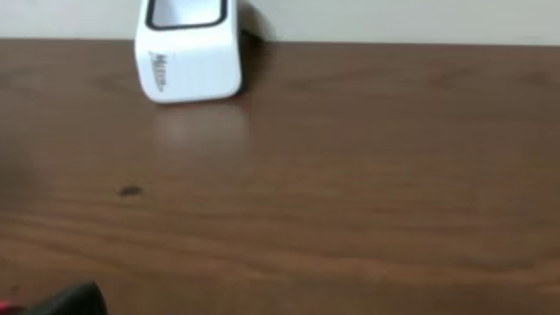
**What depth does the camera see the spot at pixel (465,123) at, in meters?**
About 0.45m from the camera.

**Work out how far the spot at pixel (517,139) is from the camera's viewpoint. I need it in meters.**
Around 0.42m.

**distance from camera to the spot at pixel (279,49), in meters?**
The depth is 0.61m.

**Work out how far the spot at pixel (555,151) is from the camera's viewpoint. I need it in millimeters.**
I'd say 401mm.

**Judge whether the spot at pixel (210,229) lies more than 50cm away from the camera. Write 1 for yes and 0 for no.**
0

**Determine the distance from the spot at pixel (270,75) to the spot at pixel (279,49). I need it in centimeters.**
Roughly 6cm in a straight line.

